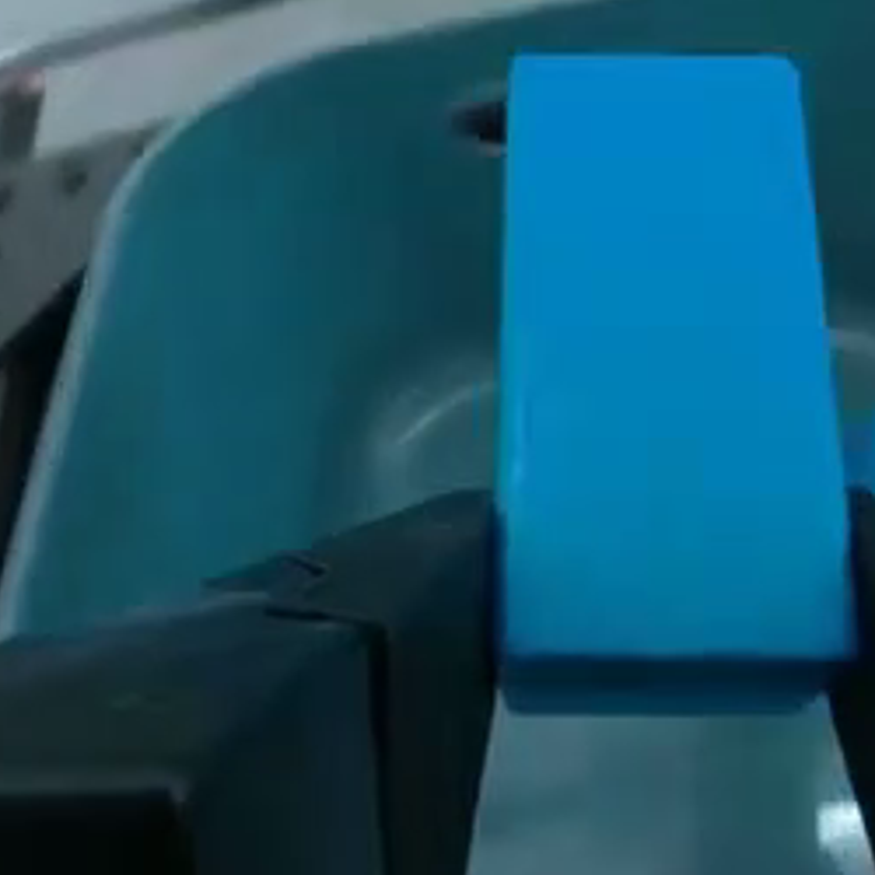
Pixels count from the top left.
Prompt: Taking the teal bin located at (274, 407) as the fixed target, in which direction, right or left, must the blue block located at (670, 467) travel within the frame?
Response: left

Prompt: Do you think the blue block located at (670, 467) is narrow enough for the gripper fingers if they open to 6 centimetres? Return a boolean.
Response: true

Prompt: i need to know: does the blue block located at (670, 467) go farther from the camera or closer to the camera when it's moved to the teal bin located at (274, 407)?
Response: farther

